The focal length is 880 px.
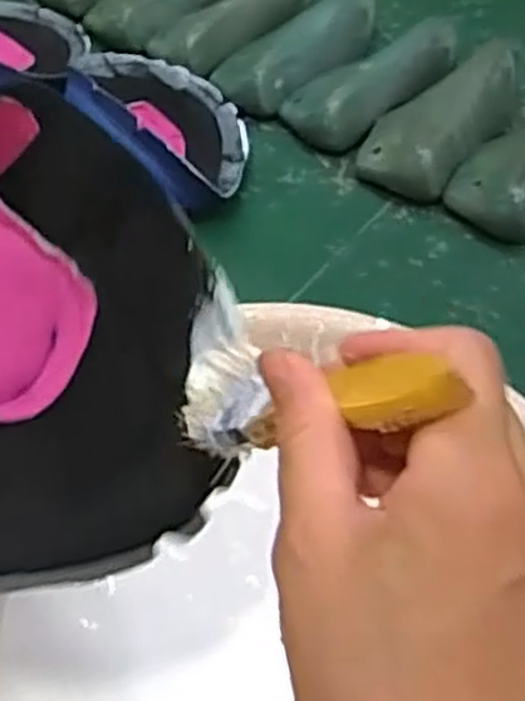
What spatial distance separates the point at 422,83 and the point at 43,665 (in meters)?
0.615

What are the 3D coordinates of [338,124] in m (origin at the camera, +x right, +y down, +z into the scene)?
(0.070, -0.205, 0.783)

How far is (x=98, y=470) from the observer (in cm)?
34.6

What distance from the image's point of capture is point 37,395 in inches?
12.93

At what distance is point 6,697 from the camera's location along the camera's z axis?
429mm

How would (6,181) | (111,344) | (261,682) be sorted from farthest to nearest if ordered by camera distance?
(261,682)
(111,344)
(6,181)

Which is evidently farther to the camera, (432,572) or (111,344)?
(111,344)

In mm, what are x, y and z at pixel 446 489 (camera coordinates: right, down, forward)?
(44, 32, 225)

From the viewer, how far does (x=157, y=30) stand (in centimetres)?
89.6

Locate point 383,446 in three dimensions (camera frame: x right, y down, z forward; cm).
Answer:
(3.3, 2.4, 25.0)

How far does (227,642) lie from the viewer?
44.9 centimetres

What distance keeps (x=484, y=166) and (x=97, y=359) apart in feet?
1.693

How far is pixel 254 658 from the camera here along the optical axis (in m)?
0.447

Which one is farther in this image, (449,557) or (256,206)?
(256,206)

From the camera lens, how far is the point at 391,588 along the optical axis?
0.224m

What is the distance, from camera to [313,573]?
236mm

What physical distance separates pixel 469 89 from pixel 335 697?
67.4 cm

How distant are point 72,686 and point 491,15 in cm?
82.9

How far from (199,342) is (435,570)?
0.518 ft

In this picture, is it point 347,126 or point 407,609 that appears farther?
point 347,126

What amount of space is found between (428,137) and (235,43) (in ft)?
0.788

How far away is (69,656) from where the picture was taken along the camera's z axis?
446 millimetres

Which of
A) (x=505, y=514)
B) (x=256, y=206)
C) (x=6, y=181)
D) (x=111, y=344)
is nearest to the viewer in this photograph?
(x=505, y=514)
